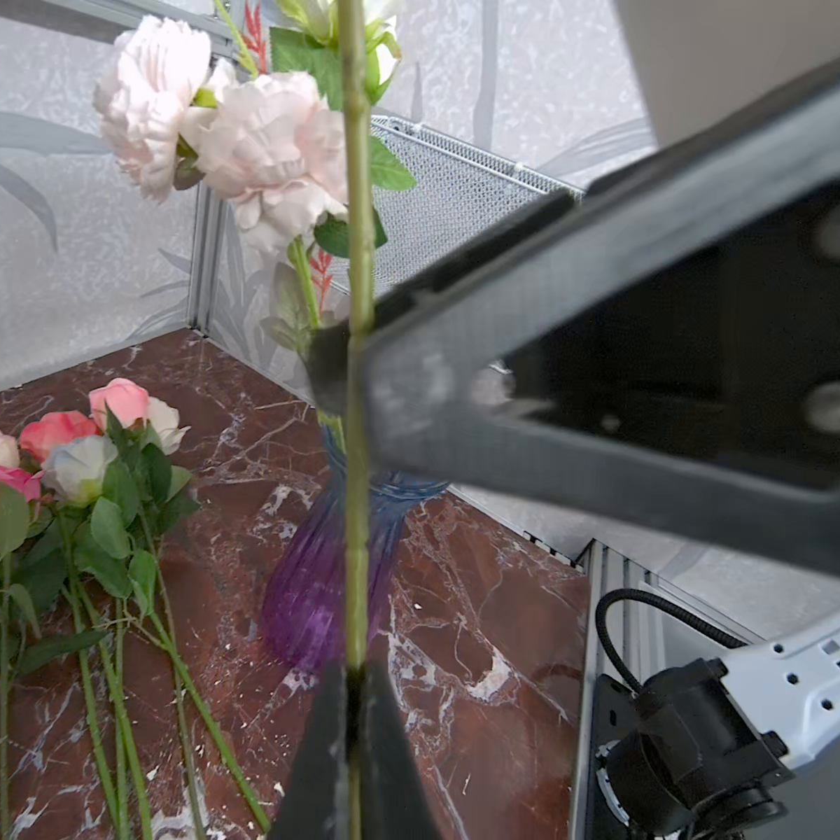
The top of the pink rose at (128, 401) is 4 inches above the table.
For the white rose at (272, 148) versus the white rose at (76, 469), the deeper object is the white rose at (76, 469).
